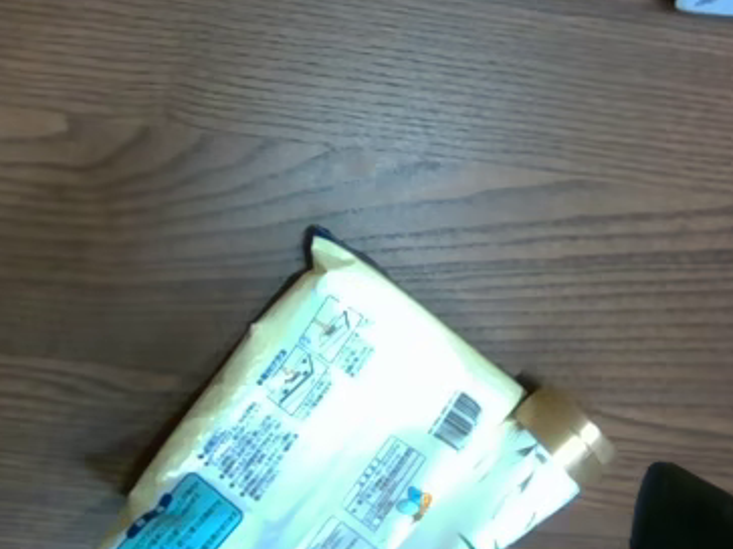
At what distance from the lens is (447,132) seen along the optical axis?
1.130ft

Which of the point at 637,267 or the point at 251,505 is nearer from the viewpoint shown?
the point at 251,505

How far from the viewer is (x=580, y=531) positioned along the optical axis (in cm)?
38.2

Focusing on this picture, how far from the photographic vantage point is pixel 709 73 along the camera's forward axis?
369mm

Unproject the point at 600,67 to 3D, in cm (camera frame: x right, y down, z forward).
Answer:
(12.0, -10.8, 35.7)

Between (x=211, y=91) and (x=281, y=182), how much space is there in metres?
0.057

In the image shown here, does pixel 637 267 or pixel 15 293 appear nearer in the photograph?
pixel 15 293

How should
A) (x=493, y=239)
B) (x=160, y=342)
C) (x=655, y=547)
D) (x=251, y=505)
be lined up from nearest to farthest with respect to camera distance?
1. (x=655, y=547)
2. (x=251, y=505)
3. (x=160, y=342)
4. (x=493, y=239)

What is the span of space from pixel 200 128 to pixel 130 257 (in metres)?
0.074

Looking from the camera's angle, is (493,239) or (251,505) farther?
(493,239)

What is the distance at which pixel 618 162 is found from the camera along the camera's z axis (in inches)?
14.33

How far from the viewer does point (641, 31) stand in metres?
0.359

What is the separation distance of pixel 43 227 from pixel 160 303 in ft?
0.229

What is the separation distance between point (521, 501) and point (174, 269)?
0.201 meters

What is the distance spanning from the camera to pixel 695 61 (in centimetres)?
36.6

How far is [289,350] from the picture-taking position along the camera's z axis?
0.323 meters

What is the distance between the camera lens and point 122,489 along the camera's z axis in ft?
1.083

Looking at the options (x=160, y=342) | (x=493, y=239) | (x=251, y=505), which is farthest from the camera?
(x=493, y=239)

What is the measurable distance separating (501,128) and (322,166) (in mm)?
96

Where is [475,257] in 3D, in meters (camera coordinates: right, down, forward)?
(0.055, -0.009, 0.354)

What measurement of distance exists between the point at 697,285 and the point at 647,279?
1.15 inches

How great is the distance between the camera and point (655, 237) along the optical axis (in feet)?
1.221

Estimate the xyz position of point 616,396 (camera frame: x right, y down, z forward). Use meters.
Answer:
(0.134, 0.066, 0.378)
